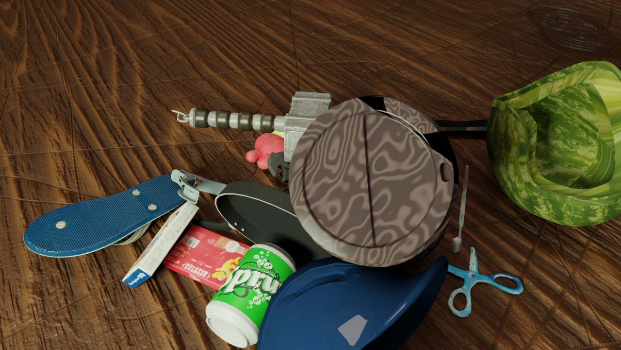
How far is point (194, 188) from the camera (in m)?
0.794
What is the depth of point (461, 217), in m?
0.687
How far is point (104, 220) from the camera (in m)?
0.777
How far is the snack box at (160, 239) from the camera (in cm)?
74.7
